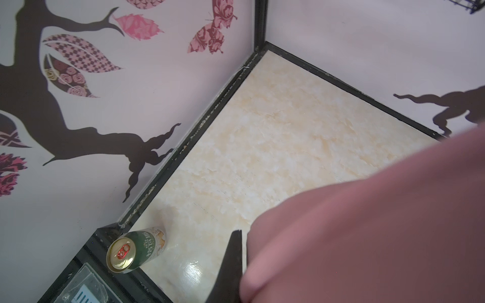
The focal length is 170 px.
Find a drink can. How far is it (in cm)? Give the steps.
Position in the image: (139, 246)
Opposite edges: (127, 232), (143, 263)
Apparent span = √((143 - 127)² + (263 - 232)²) = 35 px
True span ≈ 6.5 cm
Distance = focal length · true span / apparent span = 170 · 6.5 / 35 = 31.6 cm
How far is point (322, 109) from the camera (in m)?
0.52
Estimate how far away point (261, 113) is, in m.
0.52
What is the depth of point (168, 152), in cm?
53.0
